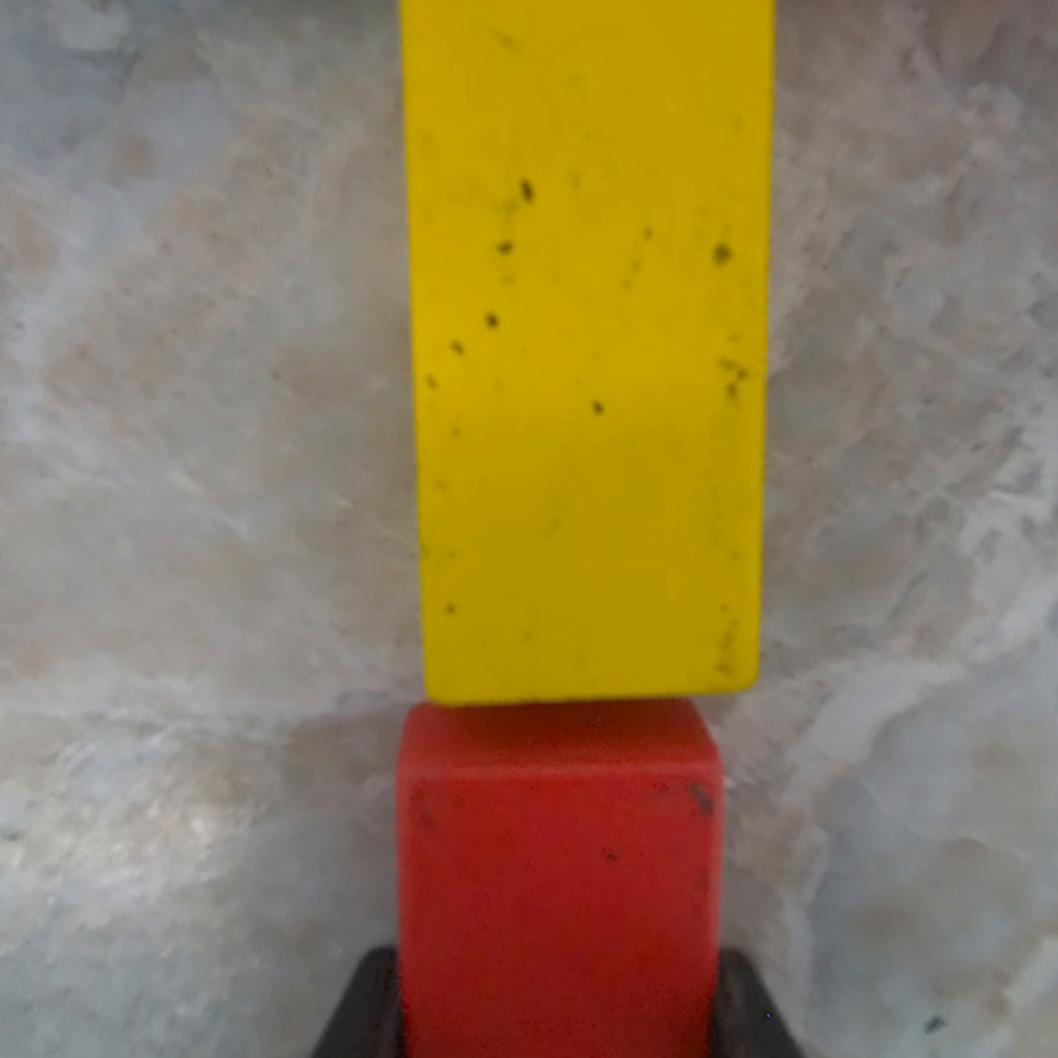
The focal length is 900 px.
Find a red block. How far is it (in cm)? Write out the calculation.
Location: (557, 804)
Opposite edges: (404, 996), (710, 996)
Span in pixels = 710 - 404 = 306 px
Physical span ≈ 2.8 cm
Distance = focal length · physical span / span in pixels = 900 · 2.8 / 306 = 8.2 cm
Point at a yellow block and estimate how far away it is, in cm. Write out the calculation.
Location: (583, 24)
Opposite edges: (413, 307), (765, 294)
Span in pixels = √((765 - 413)² + (307 - 294)²) = 352 px
Physical span ≈ 3.0 cm
Distance = focal length · physical span / span in pixels = 900 · 3.0 / 352 = 7.7 cm
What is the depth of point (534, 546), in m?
0.08
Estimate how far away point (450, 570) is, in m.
0.08
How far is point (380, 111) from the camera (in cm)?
8.5
